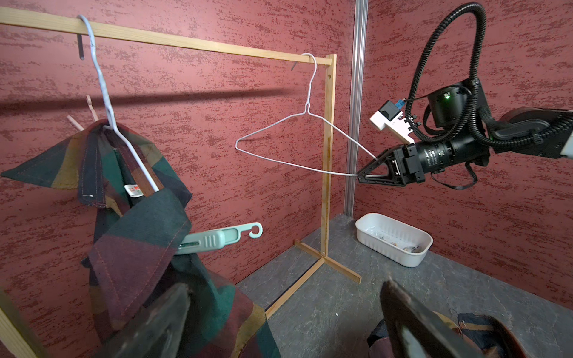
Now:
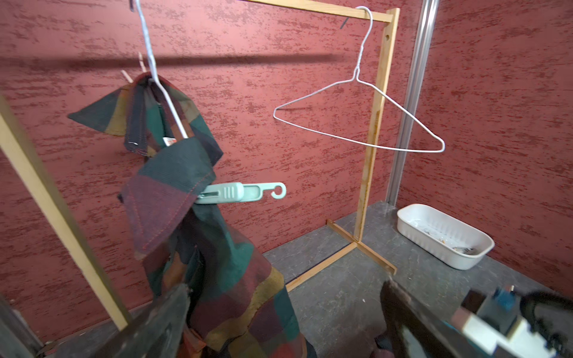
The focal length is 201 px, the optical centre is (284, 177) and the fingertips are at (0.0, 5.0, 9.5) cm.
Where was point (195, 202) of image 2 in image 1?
[174, 255]
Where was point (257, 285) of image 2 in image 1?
[240, 325]
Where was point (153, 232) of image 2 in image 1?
[132, 295]
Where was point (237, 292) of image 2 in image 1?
[222, 337]
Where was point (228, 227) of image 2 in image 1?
[209, 273]
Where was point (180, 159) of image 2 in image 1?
[155, 214]
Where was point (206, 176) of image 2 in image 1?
[183, 226]
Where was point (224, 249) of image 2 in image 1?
[207, 297]
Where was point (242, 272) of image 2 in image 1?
[226, 316]
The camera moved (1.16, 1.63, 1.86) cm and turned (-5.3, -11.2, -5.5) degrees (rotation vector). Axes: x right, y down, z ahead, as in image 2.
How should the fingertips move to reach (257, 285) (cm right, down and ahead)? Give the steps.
Match in image 1: (240, 325)
Lens distortion: small, but non-square pixels can throw off triangulation
Estimated depth: about 19.4 cm
Right of the camera: about -2.6 cm
Down from the camera: about 9.7 cm
Offset = (right, down, depth) - fingertips = (-2.6, 9.7, 19.4) - (0.0, 5.0, 9.5) = (-2.6, 4.7, 9.9) cm
If I closed now, would that point be between the fingertips? no
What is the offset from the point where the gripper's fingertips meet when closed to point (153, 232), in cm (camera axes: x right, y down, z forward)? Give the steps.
Match in image 1: (132, 295)
Lens distortion: small
Without the rotation = (132, 295) rotated by (5.3, 11.2, 5.5) degrees = (183, 249)
Shift in x = 183 - 153 = 30 px
Pixels from centre = 183 - 284 = -101 px
Depth = (focal length * move right - pixels from centre * move ahead) / shift = (201 * 1.16 - (-101) * 1.86) / 30 = (233.16 - (-187.86)) / 30 = 421.02 / 30 = 14.0 cm
Right of the camera: about -9.1 cm
Down from the camera: about 3.6 cm
Offset = (right, down, depth) - fingertips = (-9.1, 3.6, 14.0) - (0.0, 5.0, 9.5) = (-9.1, -1.4, 4.5) cm
If I closed now, would that point be between the fingertips? no
